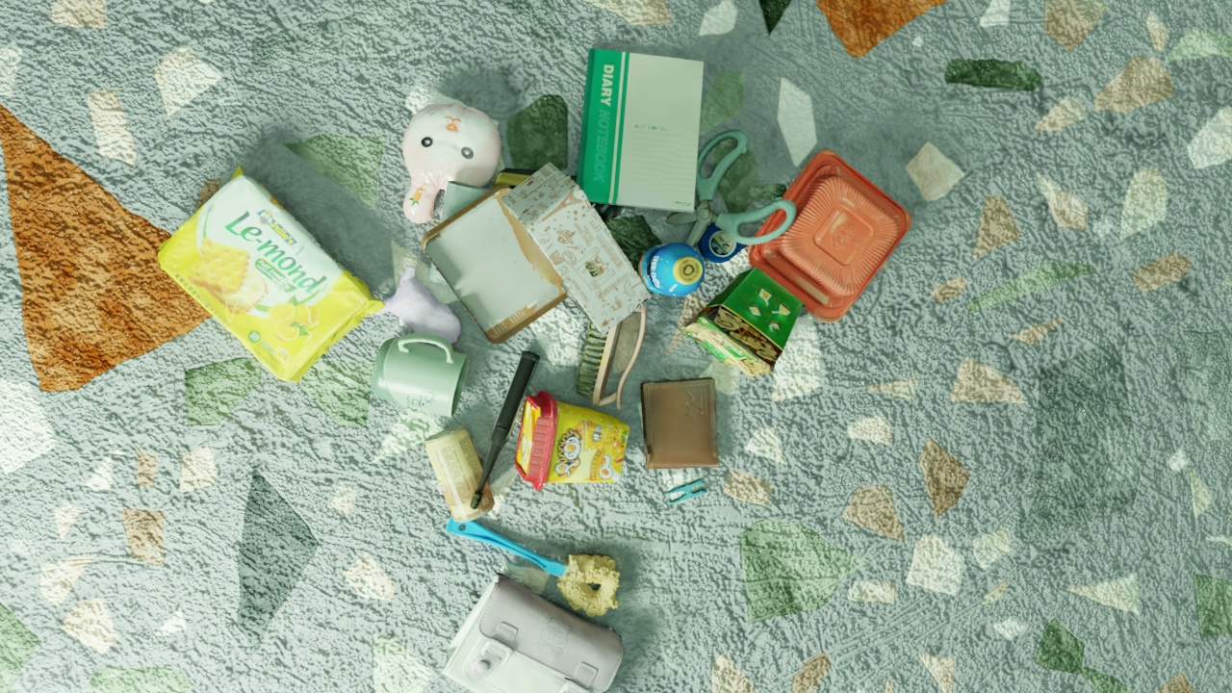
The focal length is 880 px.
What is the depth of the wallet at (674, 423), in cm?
117.6
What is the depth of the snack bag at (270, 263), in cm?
110.0
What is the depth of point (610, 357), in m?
1.110
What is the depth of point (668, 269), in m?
1.028
